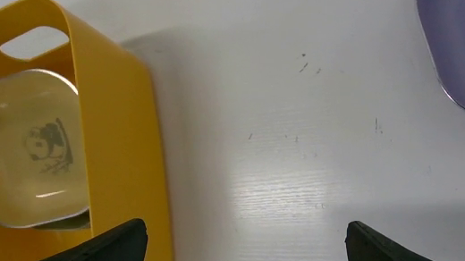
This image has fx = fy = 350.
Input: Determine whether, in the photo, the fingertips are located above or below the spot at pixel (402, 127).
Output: below
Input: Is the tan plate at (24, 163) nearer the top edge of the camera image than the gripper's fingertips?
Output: yes
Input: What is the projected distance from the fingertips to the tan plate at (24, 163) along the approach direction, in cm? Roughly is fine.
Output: 17 cm
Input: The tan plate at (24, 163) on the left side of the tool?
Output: yes
